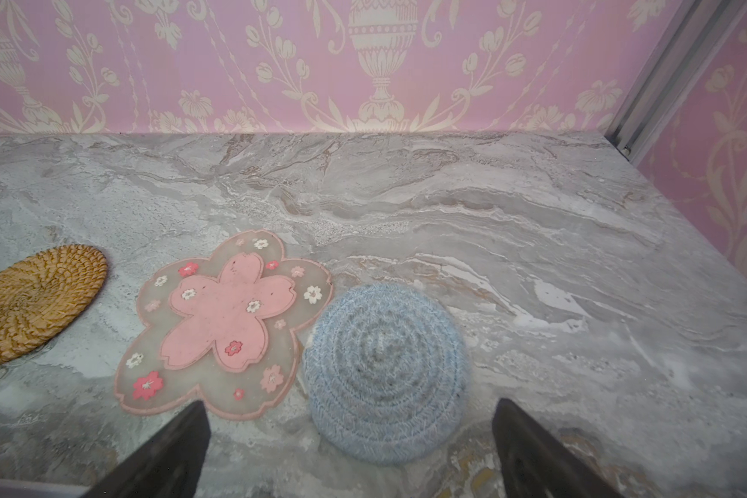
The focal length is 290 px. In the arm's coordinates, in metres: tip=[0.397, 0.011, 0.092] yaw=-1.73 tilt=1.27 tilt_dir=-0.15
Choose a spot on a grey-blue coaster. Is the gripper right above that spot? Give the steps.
Grey-blue coaster: at (384, 358)
Spot straight below the gripper: (355, 475)
Error right in the picture ≈ 0.020 m
Error up in the picture ≈ 0.058 m
Picture right, in the arm's axes = (cos(yaw), sin(yaw)) = (cos(-1.73), sin(-1.73)) = (-0.159, -0.987)
Picture up, in the arm's axes = (-sin(yaw), cos(yaw)) = (0.987, -0.159)
Move = error right × picture right + error up × picture up = 0.020 × (-0.159, -0.987) + 0.058 × (0.987, -0.159) = (0.054, -0.029) m
Target = tip + move = (0.397, 0.011) + (0.054, -0.029) = (0.451, -0.018) m
Distance to move = √(0.054² + (-0.029)²) = 0.061 m
Lined up (within 0.02 m)? 0.061 ≥ 0.02, so no
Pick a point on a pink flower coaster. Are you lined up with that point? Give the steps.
Pink flower coaster: at (224, 308)
Spot straight below the gripper: (355, 475)
Error right in the picture ≈ -0.098 m
Error up in the picture ≈ 0.098 m
Picture right, in the arm's axes = (cos(yaw), sin(yaw)) = (cos(-1.73), sin(-1.73)) = (-0.159, -0.987)
Picture up, in the arm's axes = (-sin(yaw), cos(yaw)) = (0.987, -0.159)
Move = error right × picture right + error up × picture up = -0.098 × (-0.159, -0.987) + 0.098 × (0.987, -0.159) = (0.112, 0.081) m
Target = tip + move = (0.397, 0.011) + (0.112, 0.081) = (0.509, 0.092) m
Distance to move = √(0.112² + 0.081²) = 0.138 m
Lined up (within 0.02 m)? 0.138 ≥ 0.02, so no
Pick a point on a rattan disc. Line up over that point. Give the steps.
Rattan disc: at (30, 301)
Spot straight below the gripper: (355, 475)
Error right in the picture ≈ -0.258 m
Error up in the picture ≈ 0.107 m
Picture right, in the arm's axes = (cos(yaw), sin(yaw)) = (cos(-1.73), sin(-1.73)) = (-0.159, -0.987)
Picture up, in the arm's axes = (-sin(yaw), cos(yaw)) = (0.987, -0.159)
Move = error right × picture right + error up × picture up = -0.258 × (-0.159, -0.987) + 0.107 × (0.987, -0.159) = (0.147, 0.238) m
Target = tip + move = (0.397, 0.011) + (0.147, 0.238) = (0.544, 0.249) m
Distance to move = √(0.147² + 0.238²) = 0.280 m
Lined up to begin with (within 0.02 m)? 0.280 ≥ 0.02, so no
